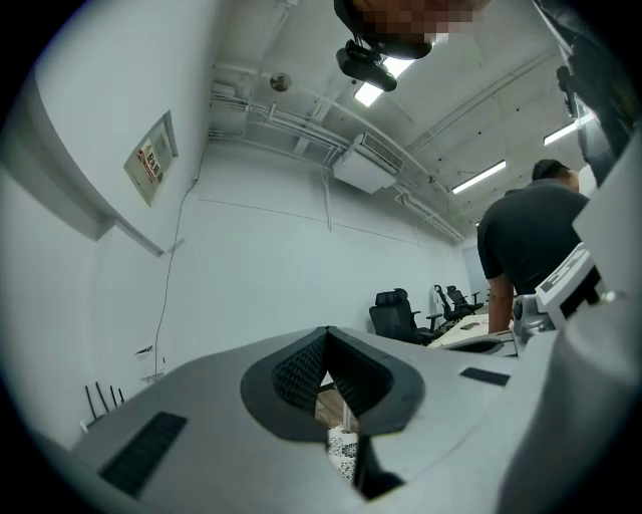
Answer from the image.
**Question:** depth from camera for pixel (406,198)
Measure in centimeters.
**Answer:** about 248.0 centimeters

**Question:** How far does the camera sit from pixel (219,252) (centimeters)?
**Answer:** about 124.1 centimeters

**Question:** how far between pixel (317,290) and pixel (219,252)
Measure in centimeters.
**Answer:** about 106.6 centimeters

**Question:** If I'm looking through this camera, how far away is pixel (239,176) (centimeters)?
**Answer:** about 149.6 centimeters

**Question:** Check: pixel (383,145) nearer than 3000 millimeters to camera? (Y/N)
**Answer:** Y

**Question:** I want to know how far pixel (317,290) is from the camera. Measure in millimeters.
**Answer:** about 1648 millimeters

